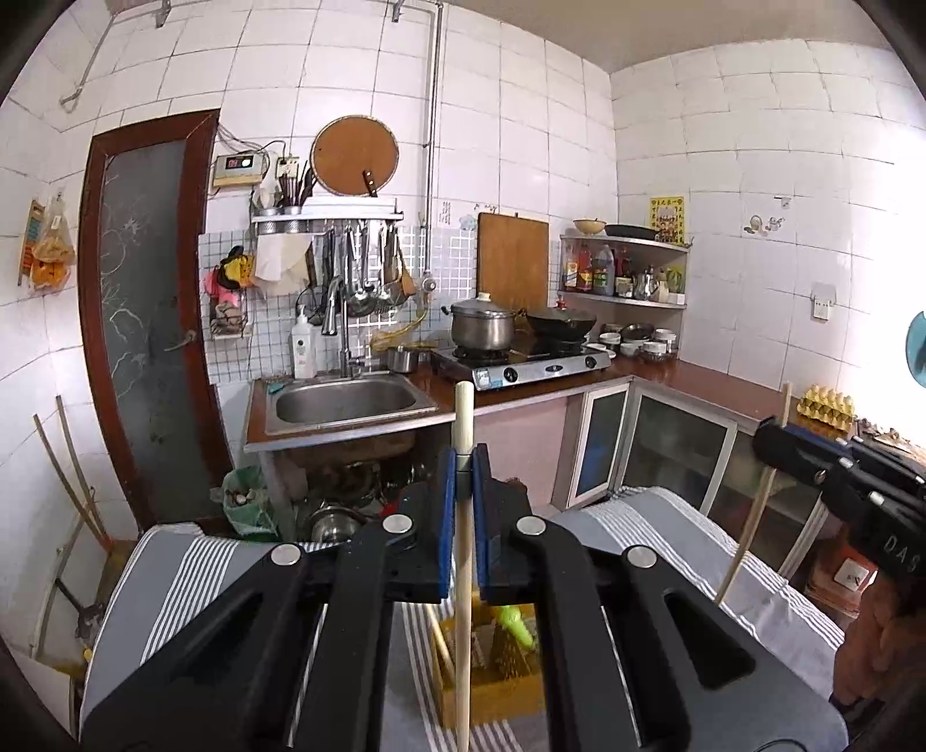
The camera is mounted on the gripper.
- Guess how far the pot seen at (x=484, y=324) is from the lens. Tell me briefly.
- Somewhere near 127 cm.
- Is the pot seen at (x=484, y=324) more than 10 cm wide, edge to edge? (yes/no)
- Yes
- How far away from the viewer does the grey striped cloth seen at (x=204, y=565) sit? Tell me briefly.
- Approximately 38 cm.
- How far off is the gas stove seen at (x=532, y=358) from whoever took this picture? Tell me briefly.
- The depth is 133 cm.
